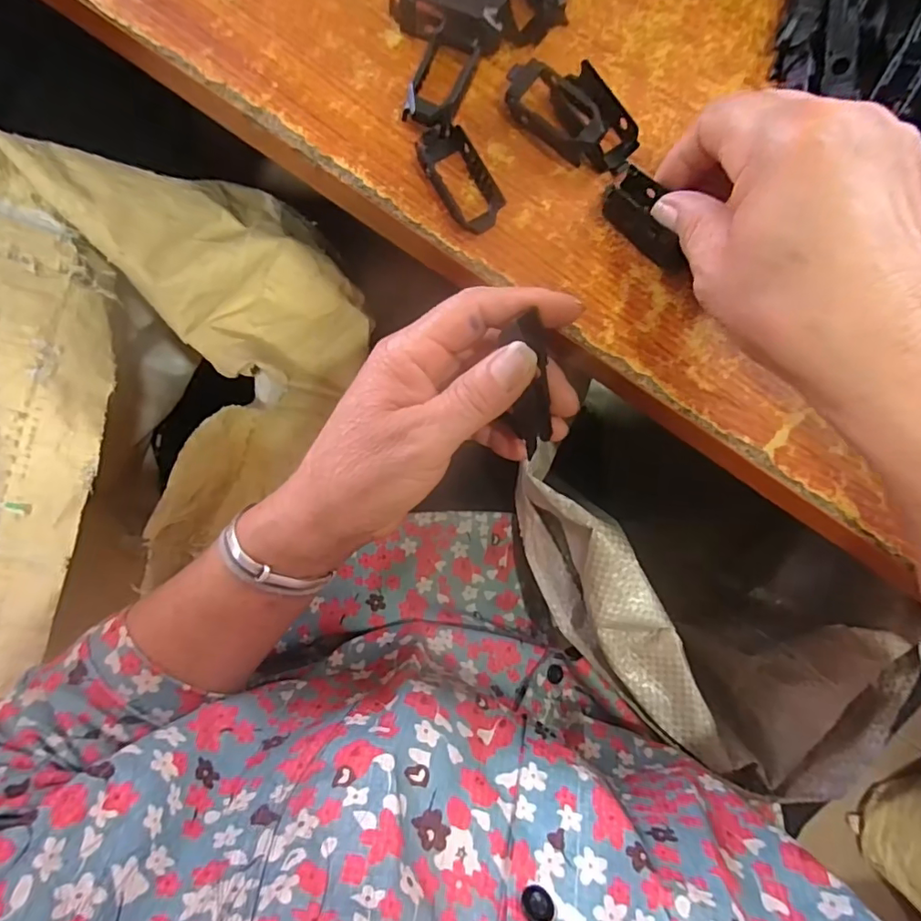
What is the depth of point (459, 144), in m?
0.24
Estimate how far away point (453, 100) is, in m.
0.24
